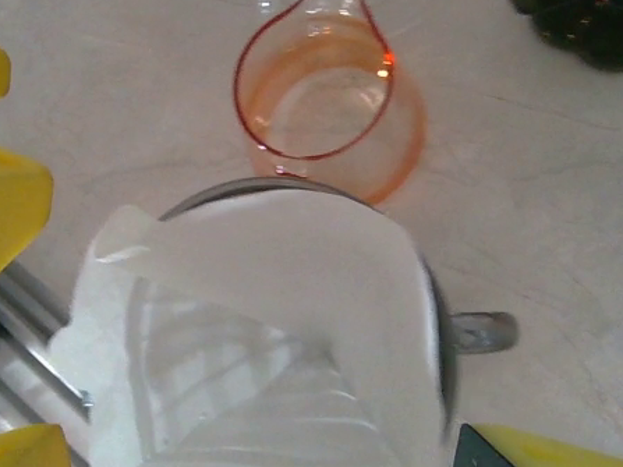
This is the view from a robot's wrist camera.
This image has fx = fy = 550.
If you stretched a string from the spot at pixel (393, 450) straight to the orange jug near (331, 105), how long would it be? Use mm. 245
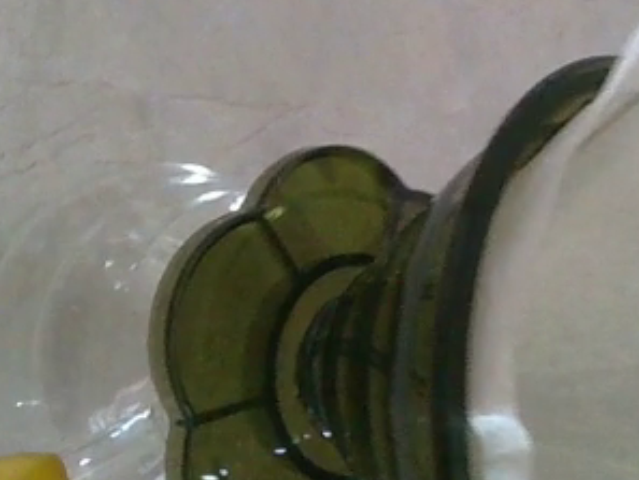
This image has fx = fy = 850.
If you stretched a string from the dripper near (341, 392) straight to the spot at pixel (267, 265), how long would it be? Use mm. 36
